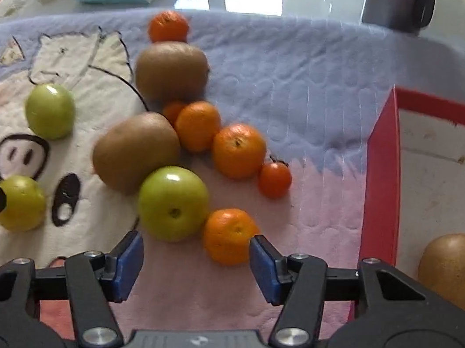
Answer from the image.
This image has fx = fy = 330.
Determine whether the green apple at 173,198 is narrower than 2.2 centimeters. no
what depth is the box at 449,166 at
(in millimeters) 219 millimeters
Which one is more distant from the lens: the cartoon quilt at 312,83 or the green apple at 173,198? the cartoon quilt
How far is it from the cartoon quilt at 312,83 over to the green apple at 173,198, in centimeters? 16.9 centimeters
